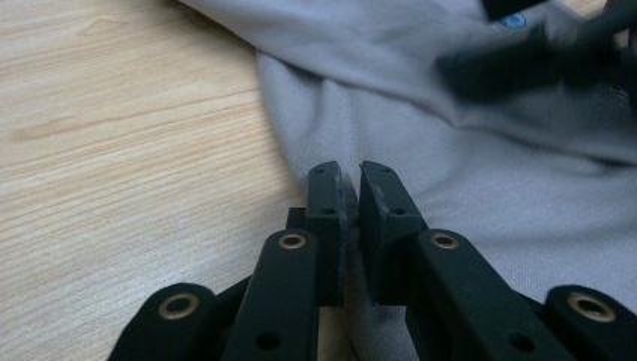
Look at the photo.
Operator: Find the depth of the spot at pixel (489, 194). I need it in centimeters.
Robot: Looking through the camera, the spot at pixel (489, 194) is about 10.3 centimeters away.
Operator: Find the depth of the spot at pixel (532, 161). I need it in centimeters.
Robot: Looking through the camera, the spot at pixel (532, 161) is about 11.5 centimeters away.
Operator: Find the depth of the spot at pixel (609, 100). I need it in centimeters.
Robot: Looking through the camera, the spot at pixel (609, 100) is about 13.3 centimeters away.
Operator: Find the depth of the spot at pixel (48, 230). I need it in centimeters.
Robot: Looking through the camera, the spot at pixel (48, 230) is about 10.6 centimeters away.
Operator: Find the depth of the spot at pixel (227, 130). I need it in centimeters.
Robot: Looking through the camera, the spot at pixel (227, 130) is about 13.2 centimeters away.
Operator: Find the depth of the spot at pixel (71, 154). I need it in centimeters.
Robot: Looking through the camera, the spot at pixel (71, 154) is about 12.1 centimeters away.
